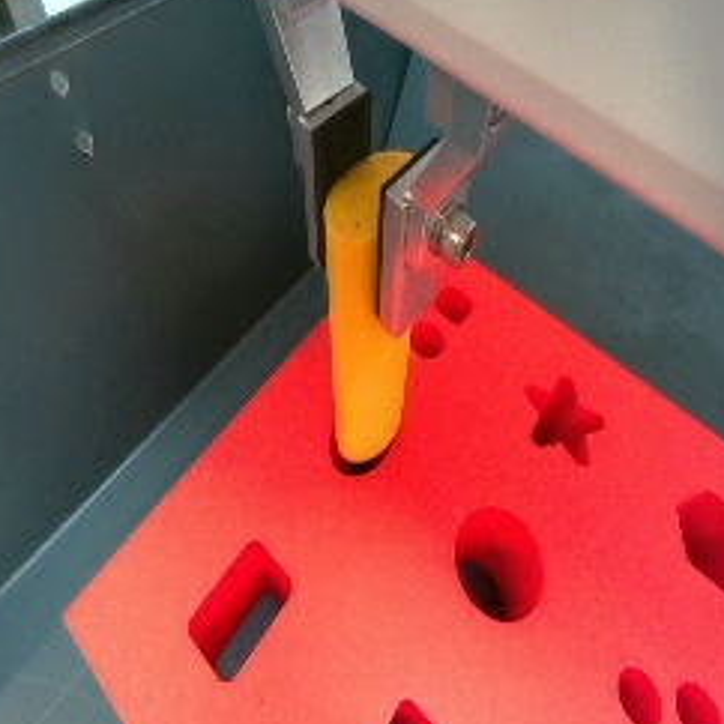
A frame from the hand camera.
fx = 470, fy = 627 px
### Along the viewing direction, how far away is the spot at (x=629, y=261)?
About 11.2 in.

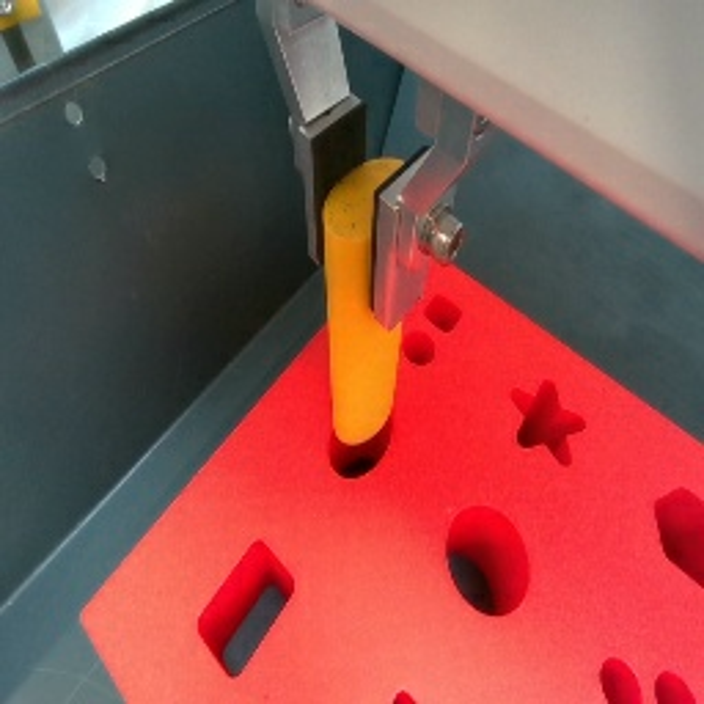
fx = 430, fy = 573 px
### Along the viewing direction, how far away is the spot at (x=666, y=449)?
About 8.2 in.

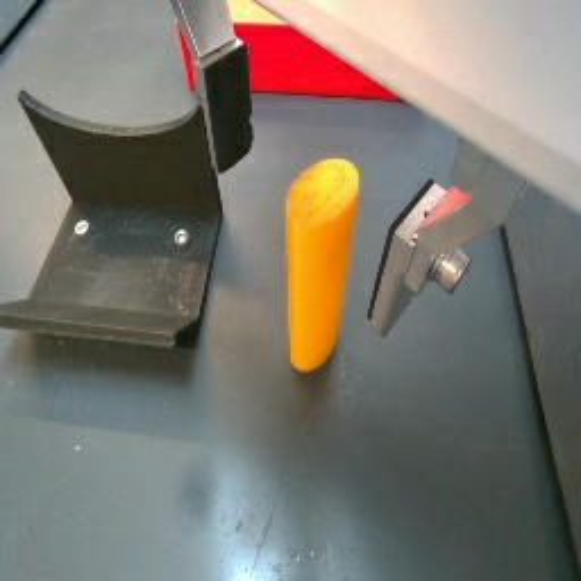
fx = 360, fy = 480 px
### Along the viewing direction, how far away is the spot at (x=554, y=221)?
About 8.9 in.

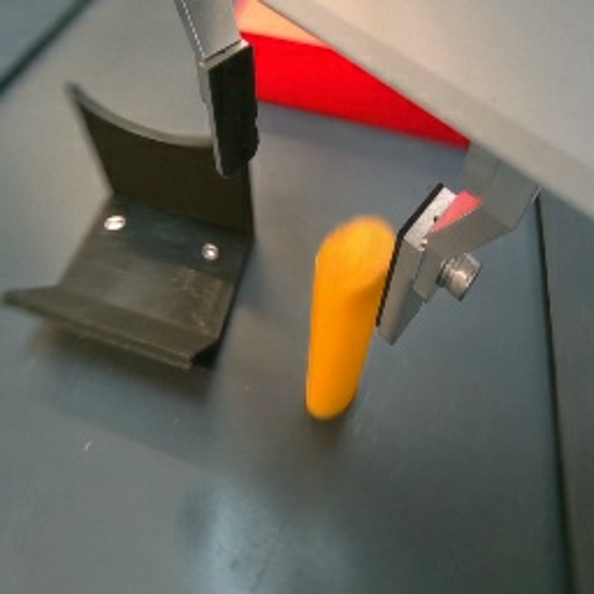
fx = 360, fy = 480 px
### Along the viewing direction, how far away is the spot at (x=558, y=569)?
About 7.2 in.

